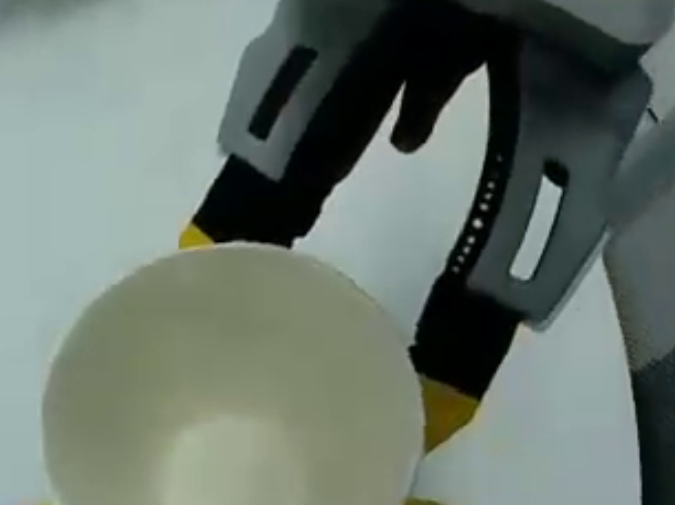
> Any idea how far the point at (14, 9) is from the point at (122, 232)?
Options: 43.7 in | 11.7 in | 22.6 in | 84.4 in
22.6 in
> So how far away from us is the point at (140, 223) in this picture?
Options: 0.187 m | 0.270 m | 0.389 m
0.270 m
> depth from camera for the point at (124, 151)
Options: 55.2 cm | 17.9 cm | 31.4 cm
31.4 cm
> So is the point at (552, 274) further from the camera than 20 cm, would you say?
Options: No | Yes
No
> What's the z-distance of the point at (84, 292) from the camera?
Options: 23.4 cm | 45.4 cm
23.4 cm
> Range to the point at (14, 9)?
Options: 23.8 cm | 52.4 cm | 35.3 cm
52.4 cm
